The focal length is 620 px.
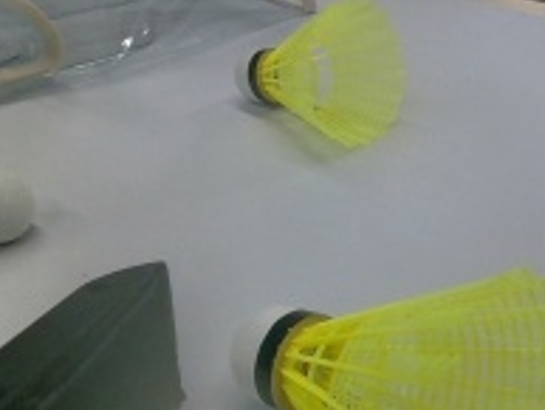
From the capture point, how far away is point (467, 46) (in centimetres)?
37.3

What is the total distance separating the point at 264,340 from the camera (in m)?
0.152

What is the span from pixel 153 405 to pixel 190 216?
168 millimetres

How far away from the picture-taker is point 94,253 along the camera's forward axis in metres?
0.233

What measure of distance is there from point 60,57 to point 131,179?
12.0cm

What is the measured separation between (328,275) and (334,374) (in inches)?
3.04

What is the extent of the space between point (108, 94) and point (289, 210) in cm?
15.0

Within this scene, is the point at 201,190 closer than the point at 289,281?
No

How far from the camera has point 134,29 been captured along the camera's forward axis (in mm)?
423

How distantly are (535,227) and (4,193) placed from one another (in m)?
0.188

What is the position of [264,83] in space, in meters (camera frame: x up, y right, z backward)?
(0.058, -0.003, -0.307)

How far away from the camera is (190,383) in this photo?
17.7 cm

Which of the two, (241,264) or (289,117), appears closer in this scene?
(241,264)

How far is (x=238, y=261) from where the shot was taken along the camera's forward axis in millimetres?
220

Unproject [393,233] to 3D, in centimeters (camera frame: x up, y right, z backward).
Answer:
(-1.0, 4.5, -22.5)

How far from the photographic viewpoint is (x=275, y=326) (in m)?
0.153

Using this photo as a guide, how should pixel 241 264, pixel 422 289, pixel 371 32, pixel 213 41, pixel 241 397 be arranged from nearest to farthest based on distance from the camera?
pixel 241 397, pixel 422 289, pixel 241 264, pixel 371 32, pixel 213 41

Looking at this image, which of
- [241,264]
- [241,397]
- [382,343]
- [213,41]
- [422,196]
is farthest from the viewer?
[213,41]

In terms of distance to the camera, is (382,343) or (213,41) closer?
(382,343)

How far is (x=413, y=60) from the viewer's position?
1.180 feet

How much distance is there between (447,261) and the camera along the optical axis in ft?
0.683

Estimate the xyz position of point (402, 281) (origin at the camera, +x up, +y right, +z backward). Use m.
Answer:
(-0.026, 0.044, -0.202)

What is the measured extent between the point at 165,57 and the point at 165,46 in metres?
0.017
